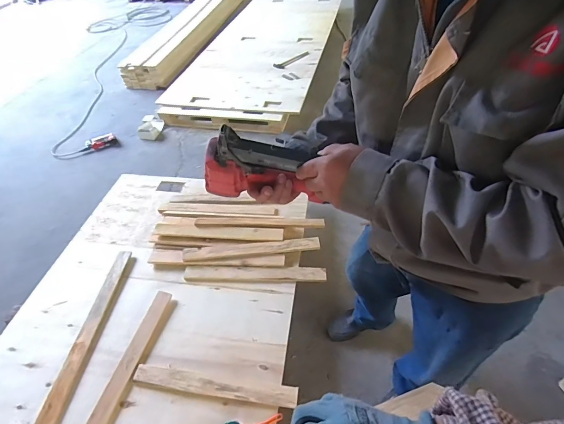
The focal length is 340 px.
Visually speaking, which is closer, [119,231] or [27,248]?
[119,231]

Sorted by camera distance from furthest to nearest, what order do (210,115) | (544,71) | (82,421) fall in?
1. (210,115)
2. (82,421)
3. (544,71)

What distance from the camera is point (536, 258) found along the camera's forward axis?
1.129ft

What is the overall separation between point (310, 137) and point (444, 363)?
0.580 m

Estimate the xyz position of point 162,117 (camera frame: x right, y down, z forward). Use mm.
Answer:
(-848, -671, 2403)

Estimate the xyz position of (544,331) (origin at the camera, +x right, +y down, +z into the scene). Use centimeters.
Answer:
(104.6, 47.5, 134.7)

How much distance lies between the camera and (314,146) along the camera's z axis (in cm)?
66.1

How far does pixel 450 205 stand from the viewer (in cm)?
39.7

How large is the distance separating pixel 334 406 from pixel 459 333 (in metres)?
0.503

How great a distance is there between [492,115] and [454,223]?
120 mm

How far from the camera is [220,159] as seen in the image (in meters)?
0.563

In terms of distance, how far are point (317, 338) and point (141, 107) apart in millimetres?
2105

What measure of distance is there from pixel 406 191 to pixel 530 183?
0.435 feet

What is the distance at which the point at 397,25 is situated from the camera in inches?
17.75

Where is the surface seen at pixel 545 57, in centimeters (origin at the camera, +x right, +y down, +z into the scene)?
(23.7, -13.8, 30.4)

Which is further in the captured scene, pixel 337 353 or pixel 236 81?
pixel 236 81

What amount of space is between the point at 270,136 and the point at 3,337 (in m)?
1.692

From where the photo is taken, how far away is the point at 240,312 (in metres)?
1.293

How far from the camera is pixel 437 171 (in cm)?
41.9

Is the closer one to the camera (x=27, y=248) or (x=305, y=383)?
(x=305, y=383)

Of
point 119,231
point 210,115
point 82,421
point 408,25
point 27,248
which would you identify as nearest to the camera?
point 408,25

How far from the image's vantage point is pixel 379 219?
1.542 feet

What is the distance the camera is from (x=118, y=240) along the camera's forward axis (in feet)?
5.137
